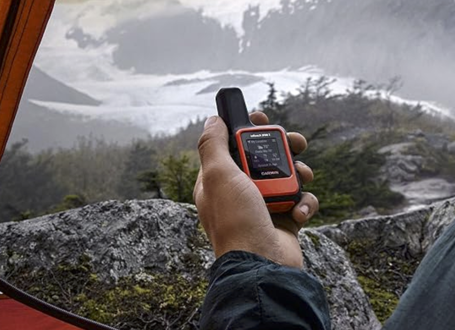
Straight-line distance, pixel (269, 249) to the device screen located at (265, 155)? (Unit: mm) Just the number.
93

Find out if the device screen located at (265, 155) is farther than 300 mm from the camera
yes

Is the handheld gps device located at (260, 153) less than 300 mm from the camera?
no

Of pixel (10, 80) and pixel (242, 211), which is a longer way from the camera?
pixel (10, 80)

